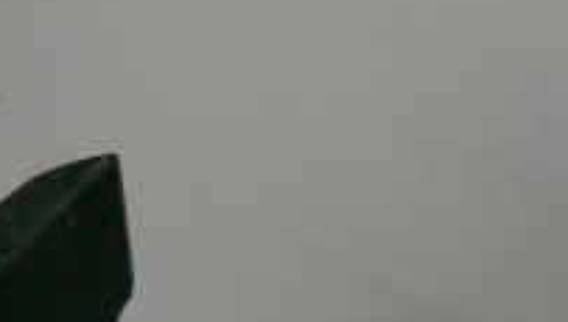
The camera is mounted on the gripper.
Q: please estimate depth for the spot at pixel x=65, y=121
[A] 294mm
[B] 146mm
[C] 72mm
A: [A]
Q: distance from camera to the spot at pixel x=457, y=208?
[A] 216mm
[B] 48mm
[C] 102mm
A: [A]
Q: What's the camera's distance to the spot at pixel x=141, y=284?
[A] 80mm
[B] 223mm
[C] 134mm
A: [B]
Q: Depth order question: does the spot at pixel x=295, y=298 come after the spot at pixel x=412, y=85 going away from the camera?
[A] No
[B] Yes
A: [A]
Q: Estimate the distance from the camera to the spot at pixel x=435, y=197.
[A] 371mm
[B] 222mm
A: [B]
